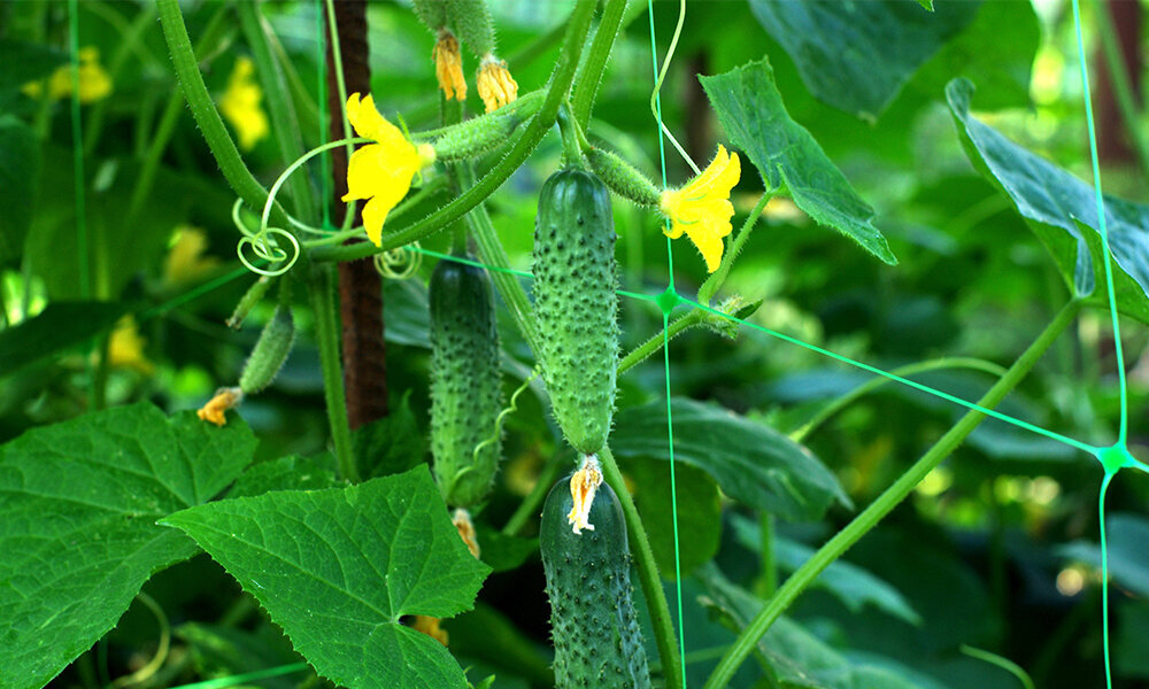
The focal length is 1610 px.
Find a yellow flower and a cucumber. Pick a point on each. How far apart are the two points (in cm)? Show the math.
Yellow flower: pixel (380, 164), depth ≈ 52.9 cm
Cucumber: pixel (578, 303), depth ≈ 55.1 cm
Difference in the image plane ≈ 7.9 cm
Depth difference = 55.1 − 52.9 = 2.2 cm
Straight-line distance = √(difference in the image plane² + depth difference²) = √(7.9² + 2.2²) = 8.2 cm
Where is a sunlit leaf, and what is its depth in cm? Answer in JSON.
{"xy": [789, 153], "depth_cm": 63.2}
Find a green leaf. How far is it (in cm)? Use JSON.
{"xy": [732, 455], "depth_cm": 75.1}
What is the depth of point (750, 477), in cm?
74.1
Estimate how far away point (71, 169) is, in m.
0.969
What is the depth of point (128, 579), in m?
0.592
